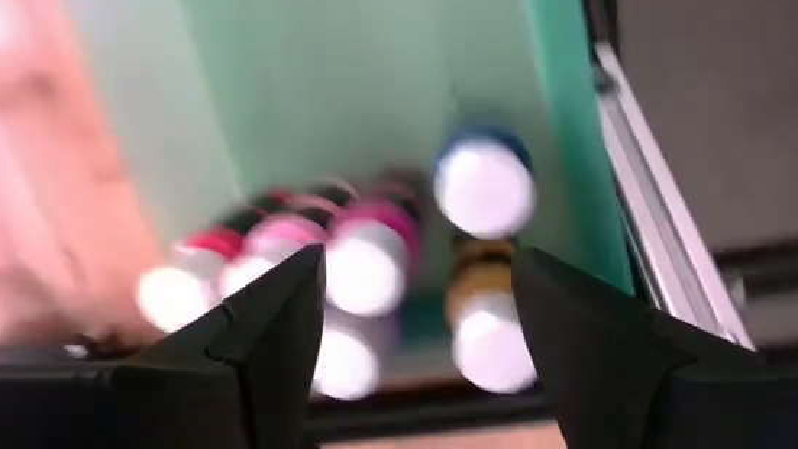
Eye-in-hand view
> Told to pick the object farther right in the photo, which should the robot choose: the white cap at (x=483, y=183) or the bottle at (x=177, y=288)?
The white cap
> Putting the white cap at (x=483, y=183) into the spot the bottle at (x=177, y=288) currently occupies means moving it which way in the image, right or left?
Left
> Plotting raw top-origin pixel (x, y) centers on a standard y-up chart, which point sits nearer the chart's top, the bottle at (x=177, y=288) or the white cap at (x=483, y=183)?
The bottle
